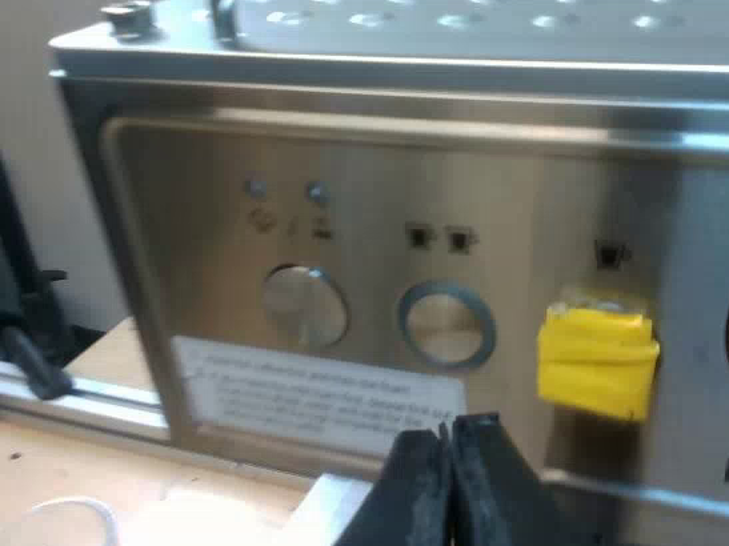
**How wide does the yellow button measure?**
21 millimetres

**Tell me the distance from the camera to the yellow button.**
147 millimetres

